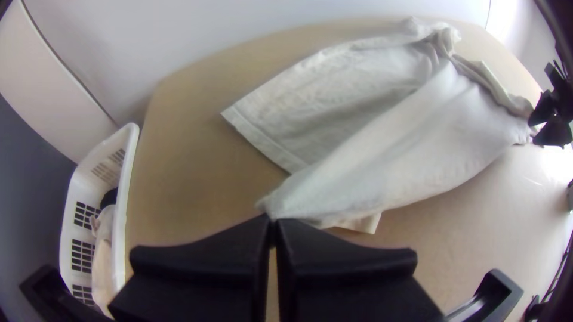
What's the depth of the spot at pixel (213, 71) in this frame? 406 millimetres.
What's the z-distance of the spot at pixel (128, 289) from the camera? 33 millimetres.
What's the z-distance of the spot at pixel (293, 18) from the camera? 486 millimetres.
depth from camera for the spot at pixel (123, 249) 245 millimetres.
Please tell me whether the spot at pixel (410, 228) or the spot at pixel (214, 154) is farther from the camera. The spot at pixel (214, 154).
From the spot at pixel (214, 154), how far is the spot at pixel (123, 249)? 219 millimetres.
